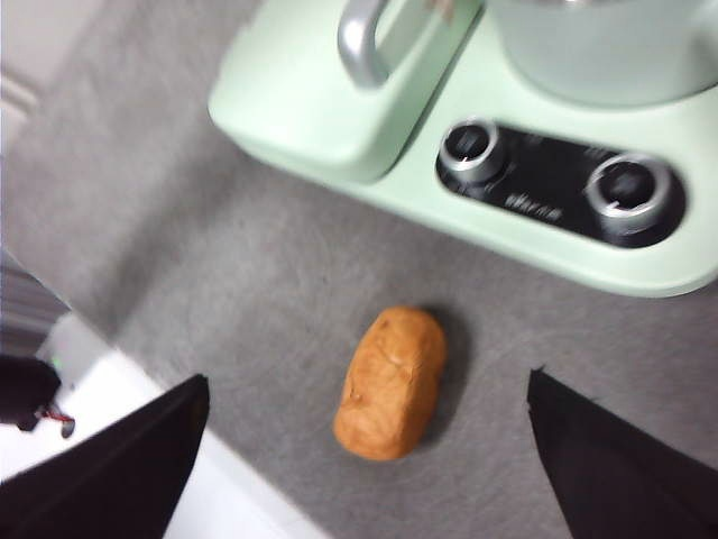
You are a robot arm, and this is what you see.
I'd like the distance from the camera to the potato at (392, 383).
285 millimeters

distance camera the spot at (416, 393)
287 millimeters

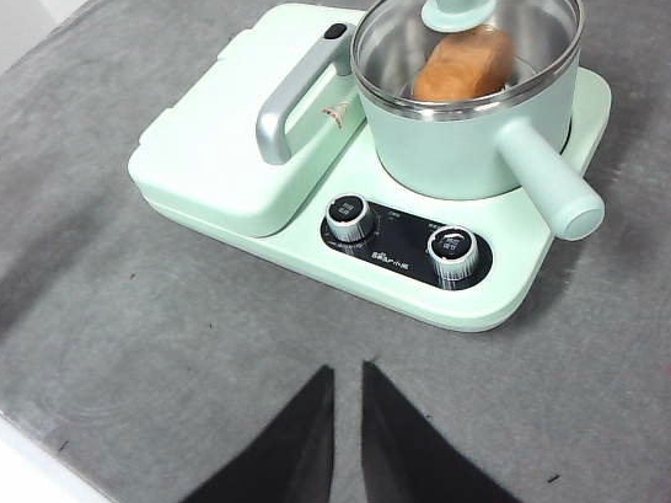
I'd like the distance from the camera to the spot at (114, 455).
423 millimeters

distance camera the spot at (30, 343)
510 millimeters

